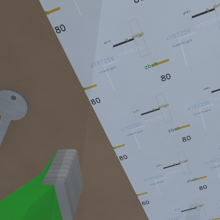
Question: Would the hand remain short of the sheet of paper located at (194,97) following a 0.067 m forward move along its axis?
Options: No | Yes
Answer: Yes

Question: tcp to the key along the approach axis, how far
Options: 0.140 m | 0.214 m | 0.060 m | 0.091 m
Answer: 0.091 m

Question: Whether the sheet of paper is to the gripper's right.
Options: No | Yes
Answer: Yes

